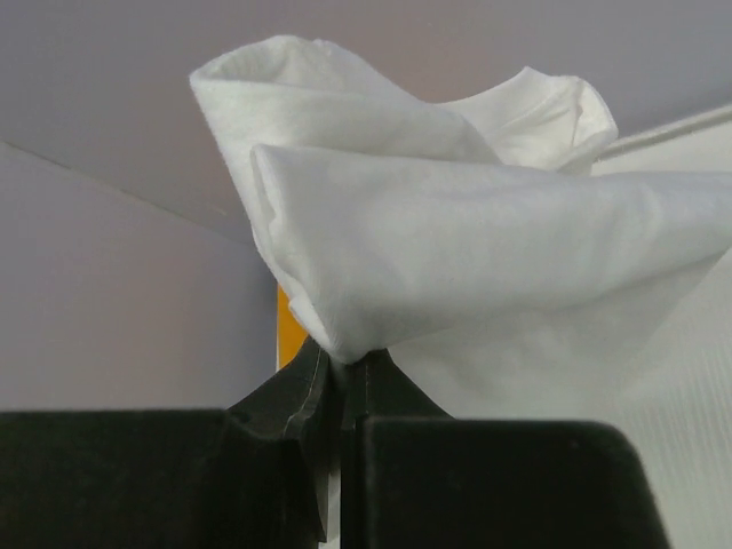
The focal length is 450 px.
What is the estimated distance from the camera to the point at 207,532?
0.030m

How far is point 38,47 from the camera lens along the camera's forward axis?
0.272 meters

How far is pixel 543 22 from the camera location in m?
0.270

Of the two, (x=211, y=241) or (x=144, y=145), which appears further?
(x=211, y=241)

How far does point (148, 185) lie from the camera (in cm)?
43.0

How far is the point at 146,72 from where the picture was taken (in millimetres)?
295

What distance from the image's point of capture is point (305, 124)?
12.0 centimetres

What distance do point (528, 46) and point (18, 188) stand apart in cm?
40.3

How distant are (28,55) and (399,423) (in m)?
0.359

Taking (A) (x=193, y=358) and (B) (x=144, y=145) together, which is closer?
(B) (x=144, y=145)

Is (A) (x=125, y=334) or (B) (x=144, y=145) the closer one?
(B) (x=144, y=145)

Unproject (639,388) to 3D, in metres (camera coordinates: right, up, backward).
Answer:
(0.190, -0.076, -0.311)

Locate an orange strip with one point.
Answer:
(288,326)

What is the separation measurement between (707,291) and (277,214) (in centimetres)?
32.5

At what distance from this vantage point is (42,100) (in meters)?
0.316

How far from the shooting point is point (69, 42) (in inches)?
10.60

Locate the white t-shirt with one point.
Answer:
(480,240)

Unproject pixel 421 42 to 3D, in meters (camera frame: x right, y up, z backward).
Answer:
(0.033, 0.150, -0.281)

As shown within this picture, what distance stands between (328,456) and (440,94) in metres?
0.310
